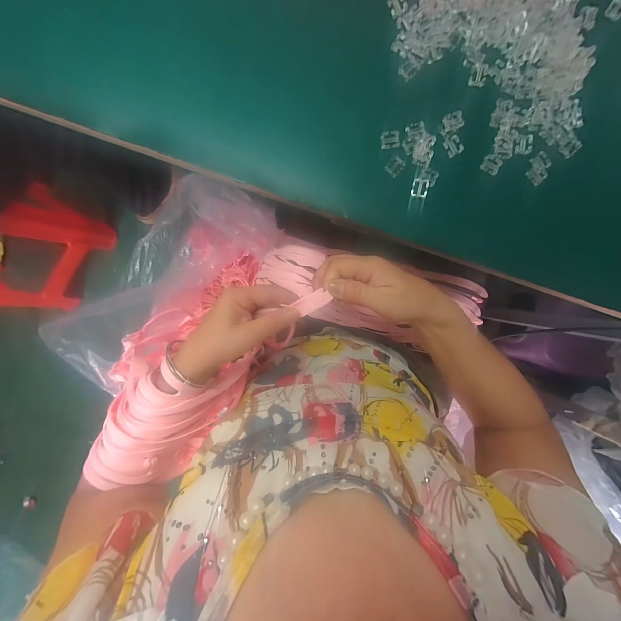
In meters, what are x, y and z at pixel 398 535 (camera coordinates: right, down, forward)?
(0.054, 0.140, 0.165)

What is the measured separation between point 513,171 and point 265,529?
1.340ft

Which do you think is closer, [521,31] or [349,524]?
[349,524]

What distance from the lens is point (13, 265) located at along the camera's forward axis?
96.4cm

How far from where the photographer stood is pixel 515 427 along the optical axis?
28.0 cm

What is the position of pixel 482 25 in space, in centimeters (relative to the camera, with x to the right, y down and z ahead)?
(17.9, -29.7, 27.6)

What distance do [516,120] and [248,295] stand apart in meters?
0.34

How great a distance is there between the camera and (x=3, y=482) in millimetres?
1148

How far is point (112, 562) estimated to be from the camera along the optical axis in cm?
17.1

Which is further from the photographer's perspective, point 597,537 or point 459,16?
point 459,16

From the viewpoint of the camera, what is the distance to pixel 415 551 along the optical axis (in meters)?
0.16

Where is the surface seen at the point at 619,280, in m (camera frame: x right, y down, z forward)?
(0.526, -0.050, 0.451)

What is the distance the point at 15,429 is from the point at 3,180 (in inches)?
46.68

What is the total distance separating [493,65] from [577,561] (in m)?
0.44

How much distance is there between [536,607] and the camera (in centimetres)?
14.2

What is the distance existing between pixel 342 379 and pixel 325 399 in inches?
1.74

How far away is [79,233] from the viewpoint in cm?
89.7

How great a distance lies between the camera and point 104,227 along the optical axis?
97.1 centimetres

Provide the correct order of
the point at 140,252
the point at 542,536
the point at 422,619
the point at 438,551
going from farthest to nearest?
the point at 140,252 → the point at 542,536 → the point at 438,551 → the point at 422,619

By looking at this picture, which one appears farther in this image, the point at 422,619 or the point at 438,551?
the point at 438,551

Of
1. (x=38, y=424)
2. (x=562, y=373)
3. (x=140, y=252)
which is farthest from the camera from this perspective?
(x=38, y=424)

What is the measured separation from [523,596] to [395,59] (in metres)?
0.45

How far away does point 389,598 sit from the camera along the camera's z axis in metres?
0.14
